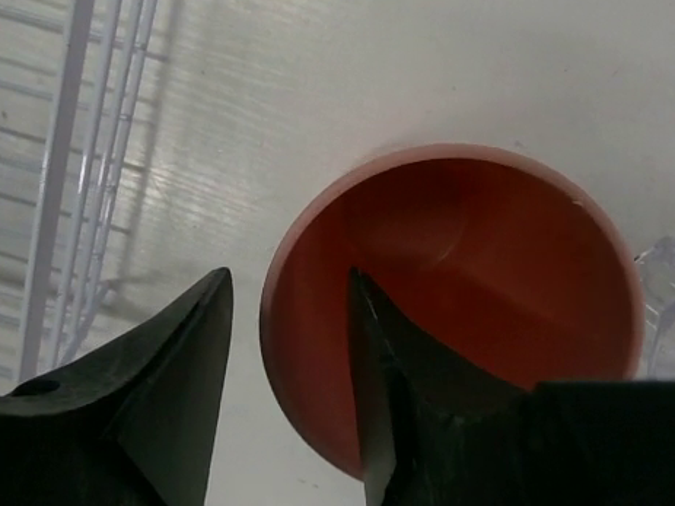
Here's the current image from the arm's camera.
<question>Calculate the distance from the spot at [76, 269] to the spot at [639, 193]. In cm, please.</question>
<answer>25.7 centimeters</answer>
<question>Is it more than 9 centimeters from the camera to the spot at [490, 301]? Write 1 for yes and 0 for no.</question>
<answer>1</answer>
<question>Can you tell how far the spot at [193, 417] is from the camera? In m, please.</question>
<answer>That's 0.102 meters.</answer>
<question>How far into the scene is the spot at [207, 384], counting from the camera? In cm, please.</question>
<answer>It's 11.6 centimeters away.</answer>
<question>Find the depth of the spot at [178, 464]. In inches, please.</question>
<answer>I'd estimate 3.6 inches.</answer>
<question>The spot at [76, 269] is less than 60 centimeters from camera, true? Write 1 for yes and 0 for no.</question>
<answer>1</answer>
